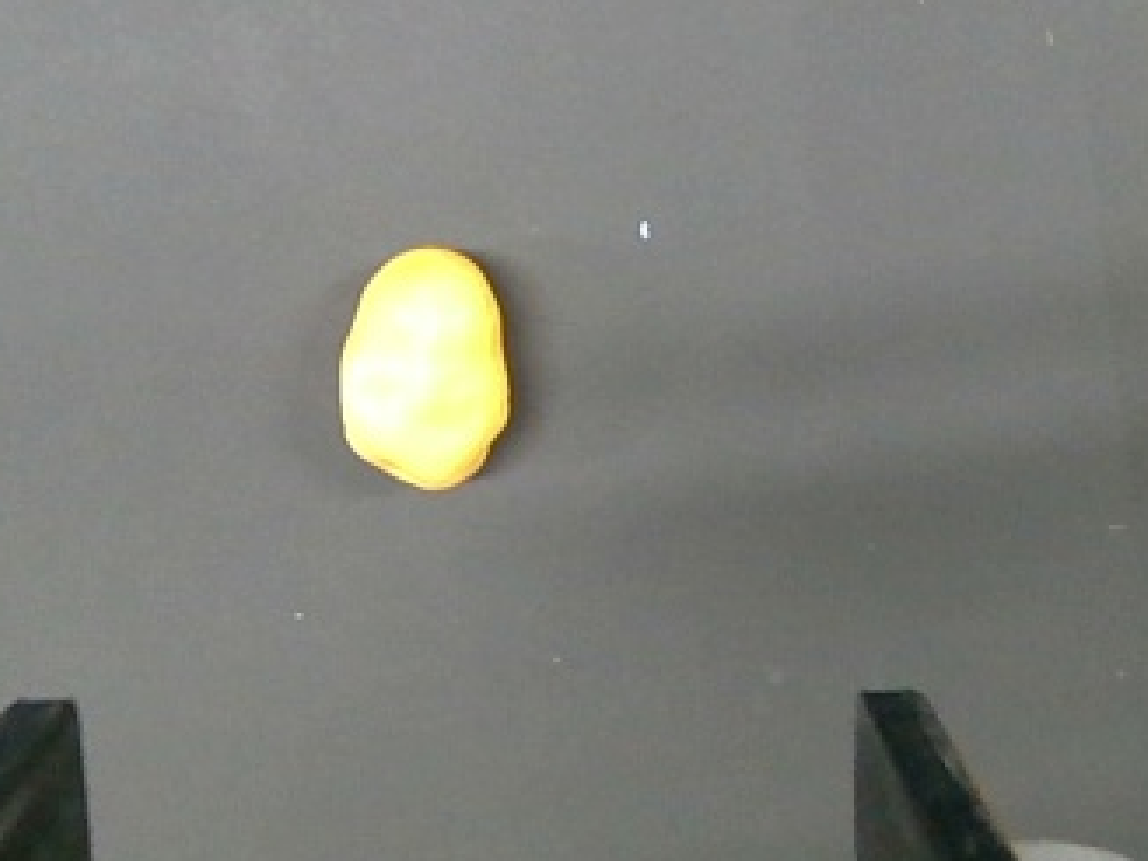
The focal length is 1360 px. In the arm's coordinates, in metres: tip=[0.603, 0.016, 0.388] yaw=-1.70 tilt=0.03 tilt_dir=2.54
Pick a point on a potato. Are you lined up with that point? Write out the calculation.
Potato: at (425, 365)
Where the gripper would land: (550, 314)
Offset right in the picture ~ -0.047 m
Offset up in the picture ~ -0.011 m
Picture right, in the arm's axes = (cos(yaw), sin(yaw)) = (cos(-1.70), sin(-1.70)) = (-0.129, -0.992)
Picture up, in the arm's axes = (-sin(yaw), cos(yaw)) = (0.992, -0.129)
Move = offset right * picture right + offset up * picture up = -0.047 * (-0.129, -0.992) + (-0.011) * (0.992, -0.129) = (-0.005, 0.048) m
Target = tip + move = (0.603, 0.016) + (-0.005, 0.048) = (0.598, 0.064) m
Distance to move = sqrt((-0.005)**2 + 0.048**2) = 0.048 m
Lined up (within 0.02 m)? 0.048 >= 0.02, so no
